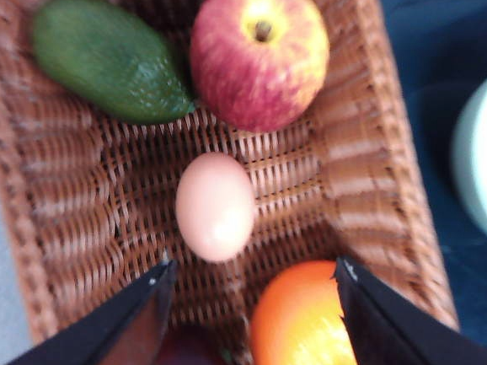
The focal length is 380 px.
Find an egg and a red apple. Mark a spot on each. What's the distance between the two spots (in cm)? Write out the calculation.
Egg: at (216, 203), depth ≈ 19.4 cm
Red apple: at (260, 40), depth ≈ 17.0 cm
Difference across the image ≈ 7.7 cm
Depth difference = 19.4 - 17.0 = 2.4 cm
Straight-line distance = sqrt(difference across the image^2 + depth difference^2) = sqrt(7.7^2 + 2.4^2) = 8.1 cm
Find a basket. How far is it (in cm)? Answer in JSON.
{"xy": [88, 179], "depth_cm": 21.1}
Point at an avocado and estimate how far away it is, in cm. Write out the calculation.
Pixel: (99, 50)
Edges: (90, 100), (140, 19)
Size in pixels = sqrt((140 - 90)^2 + (100 - 19)^2) = 95 px
Physical size ≈ 4.5 cm
Distance = focal length * physical size / size in pixels = 380 * 4.5 / 95 = 18.0 cm
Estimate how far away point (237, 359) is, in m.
0.231
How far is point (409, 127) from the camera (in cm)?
26.0
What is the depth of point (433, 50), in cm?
26.3
